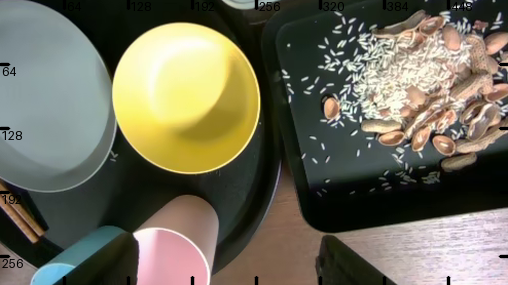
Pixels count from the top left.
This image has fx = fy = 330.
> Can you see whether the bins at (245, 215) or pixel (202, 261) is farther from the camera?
The bins at (245, 215)
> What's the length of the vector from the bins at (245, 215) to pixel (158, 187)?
9.2 cm
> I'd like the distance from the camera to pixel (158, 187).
33.6 cm
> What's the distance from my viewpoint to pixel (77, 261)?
27.6 cm
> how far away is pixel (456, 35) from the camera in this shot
27.0 cm
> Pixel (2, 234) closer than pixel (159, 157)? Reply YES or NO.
NO
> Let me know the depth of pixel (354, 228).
28.5 cm
